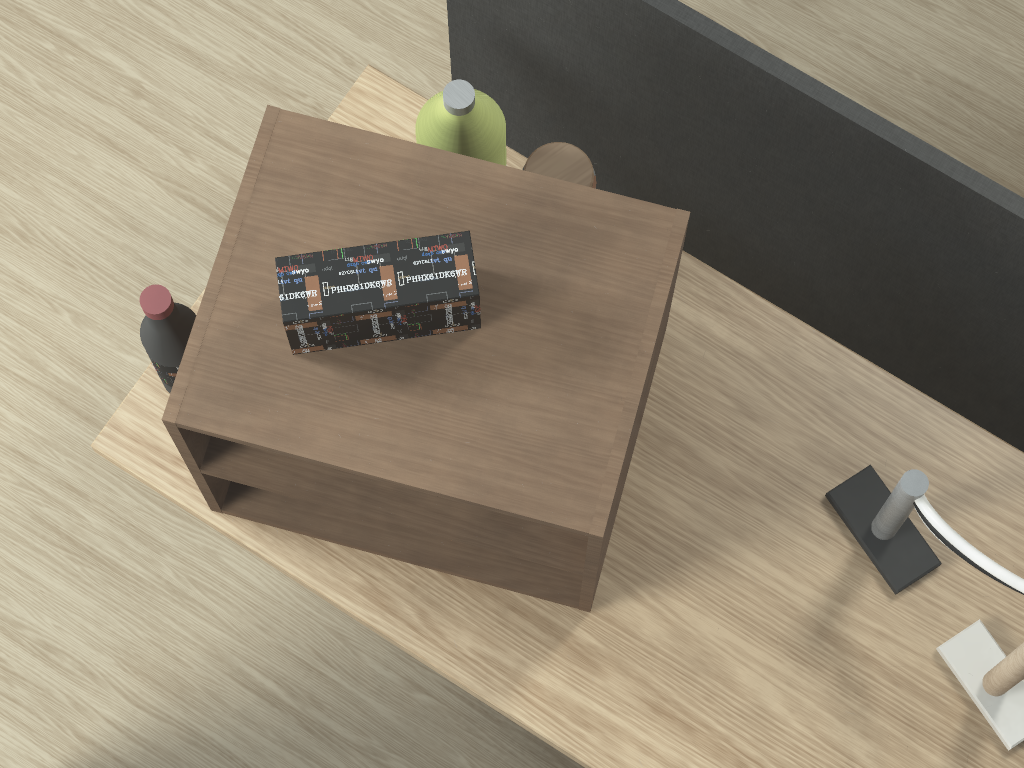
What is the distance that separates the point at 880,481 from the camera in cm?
222.5

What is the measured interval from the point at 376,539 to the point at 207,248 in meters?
0.90

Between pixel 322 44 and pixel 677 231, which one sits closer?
pixel 677 231

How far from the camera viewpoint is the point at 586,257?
1.96m

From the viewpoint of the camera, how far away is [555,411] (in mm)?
1920

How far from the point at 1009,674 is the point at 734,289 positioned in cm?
50.5

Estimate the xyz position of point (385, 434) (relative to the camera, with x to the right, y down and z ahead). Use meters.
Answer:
(-0.111, 0.044, 1.914)

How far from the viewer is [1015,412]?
262.2cm

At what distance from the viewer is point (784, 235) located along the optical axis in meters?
2.57

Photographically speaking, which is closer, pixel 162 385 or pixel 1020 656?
pixel 1020 656

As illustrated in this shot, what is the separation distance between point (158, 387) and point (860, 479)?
2.405 ft

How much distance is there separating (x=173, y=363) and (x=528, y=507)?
1.472ft

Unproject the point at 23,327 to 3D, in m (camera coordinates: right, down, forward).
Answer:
(-0.665, -0.077, 2.962)

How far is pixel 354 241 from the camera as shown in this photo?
6.458ft

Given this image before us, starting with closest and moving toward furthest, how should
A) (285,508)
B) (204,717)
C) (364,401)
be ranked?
(364,401), (285,508), (204,717)

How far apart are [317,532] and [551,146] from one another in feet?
1.51

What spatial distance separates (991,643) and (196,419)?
0.83 m

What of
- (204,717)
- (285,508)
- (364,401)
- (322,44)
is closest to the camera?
(364,401)

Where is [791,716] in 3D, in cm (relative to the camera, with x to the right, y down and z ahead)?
(27.8, 33.1, 216.8)

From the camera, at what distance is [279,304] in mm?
1951

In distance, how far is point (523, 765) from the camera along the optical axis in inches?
109.64

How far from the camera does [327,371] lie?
6.337 feet

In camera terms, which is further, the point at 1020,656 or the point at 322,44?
the point at 322,44
